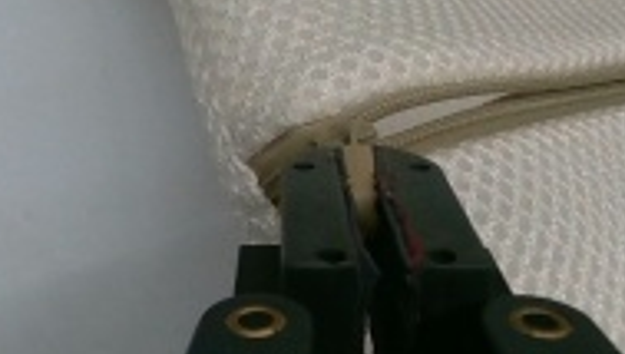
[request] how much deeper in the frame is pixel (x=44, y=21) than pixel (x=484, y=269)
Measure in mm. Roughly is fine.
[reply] Approximately 100 mm
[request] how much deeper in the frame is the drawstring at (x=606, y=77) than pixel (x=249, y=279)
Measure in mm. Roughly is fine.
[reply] Approximately 105 mm
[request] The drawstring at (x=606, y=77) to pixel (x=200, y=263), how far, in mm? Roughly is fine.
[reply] Approximately 118 mm
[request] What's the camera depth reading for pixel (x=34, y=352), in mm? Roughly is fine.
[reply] Approximately 138 mm
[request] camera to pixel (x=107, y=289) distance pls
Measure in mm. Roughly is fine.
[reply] Approximately 148 mm
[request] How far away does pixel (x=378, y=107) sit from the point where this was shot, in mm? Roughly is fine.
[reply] Approximately 156 mm
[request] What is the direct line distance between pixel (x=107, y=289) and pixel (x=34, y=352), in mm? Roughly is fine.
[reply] Approximately 19 mm
